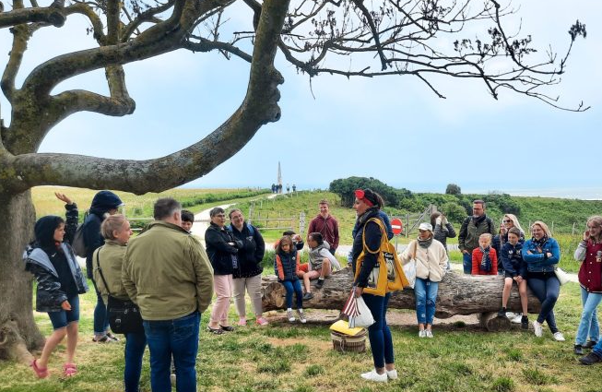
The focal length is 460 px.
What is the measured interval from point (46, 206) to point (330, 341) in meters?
30.8

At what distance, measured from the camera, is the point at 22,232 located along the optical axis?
620cm

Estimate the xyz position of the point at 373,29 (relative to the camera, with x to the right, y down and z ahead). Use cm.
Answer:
(83, -188, 520)

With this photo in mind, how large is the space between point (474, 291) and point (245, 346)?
380 centimetres

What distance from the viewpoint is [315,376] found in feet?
17.4

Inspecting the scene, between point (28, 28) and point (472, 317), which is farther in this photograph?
point (472, 317)

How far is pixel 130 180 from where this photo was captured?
15.3 ft

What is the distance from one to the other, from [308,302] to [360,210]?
3628 millimetres

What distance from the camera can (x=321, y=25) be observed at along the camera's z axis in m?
6.71

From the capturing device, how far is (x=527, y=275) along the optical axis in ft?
23.2

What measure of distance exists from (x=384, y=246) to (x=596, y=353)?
10.4 feet

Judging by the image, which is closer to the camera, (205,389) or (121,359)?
(205,389)

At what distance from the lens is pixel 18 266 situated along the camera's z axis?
613 centimetres

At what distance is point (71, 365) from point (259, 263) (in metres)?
3.31

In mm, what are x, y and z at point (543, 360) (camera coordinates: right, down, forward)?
(3122, 2113, 5774)

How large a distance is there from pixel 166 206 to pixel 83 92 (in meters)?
3.87

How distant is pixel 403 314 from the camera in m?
8.90

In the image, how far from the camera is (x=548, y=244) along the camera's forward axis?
6744mm

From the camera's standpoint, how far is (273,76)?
4.40m

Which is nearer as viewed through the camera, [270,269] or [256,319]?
[256,319]

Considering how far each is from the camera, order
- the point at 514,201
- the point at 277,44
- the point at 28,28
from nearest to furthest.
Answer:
the point at 277,44
the point at 28,28
the point at 514,201

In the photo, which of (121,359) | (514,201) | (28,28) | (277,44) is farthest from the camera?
(514,201)

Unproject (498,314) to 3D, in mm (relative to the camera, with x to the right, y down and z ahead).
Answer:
(3246, 1956, 7409)
